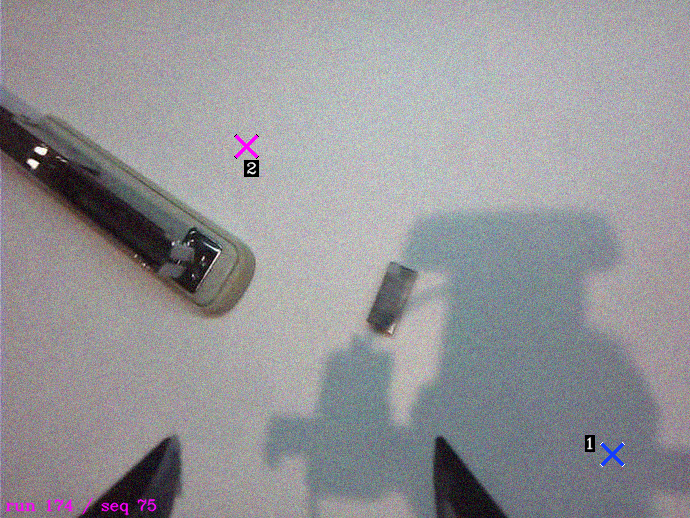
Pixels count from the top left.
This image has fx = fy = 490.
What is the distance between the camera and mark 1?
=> 18.6 centimetres.
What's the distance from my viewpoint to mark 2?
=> 24.9 centimetres.
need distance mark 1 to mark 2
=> 21.0 centimetres.
